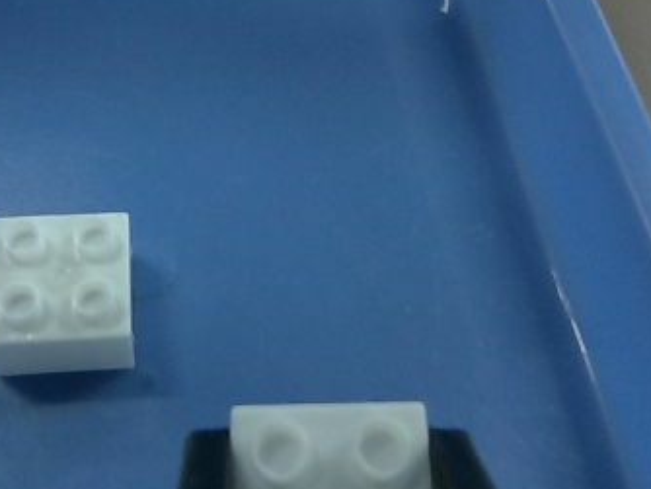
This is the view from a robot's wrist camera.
[request] Give me the range from the camera to point (322, 378).
[reply] 22 centimeters
[request] Is it more than 20 centimeters from the camera to point (312, 209)? Reply YES or NO.
[reply] YES
[request] What's the camera's distance to point (595, 75)?
[reply] 24 centimeters
[request] i need the depth for point (558, 295)
[reply] 24 centimeters
[request] Point (342, 488) closer than point (425, 273)? Reply YES or NO.
[reply] YES
[request] What's the z-distance of point (577, 277) from the camera?
[reply] 24 centimeters
